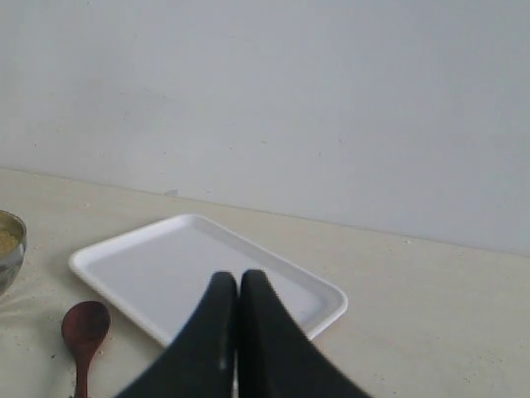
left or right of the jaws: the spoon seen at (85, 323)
Left.

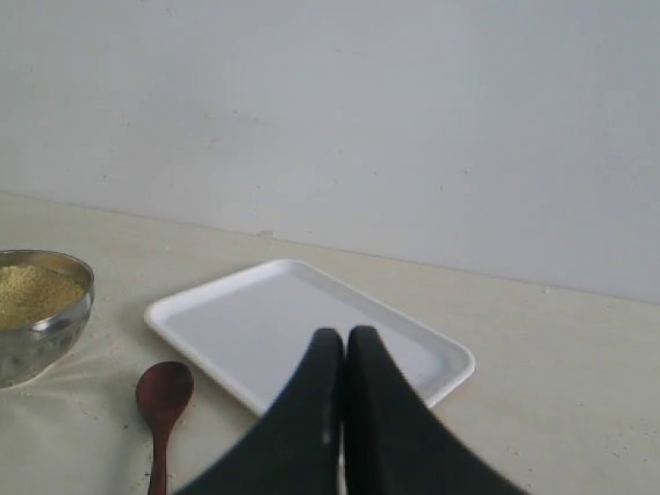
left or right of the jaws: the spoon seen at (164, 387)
Left.

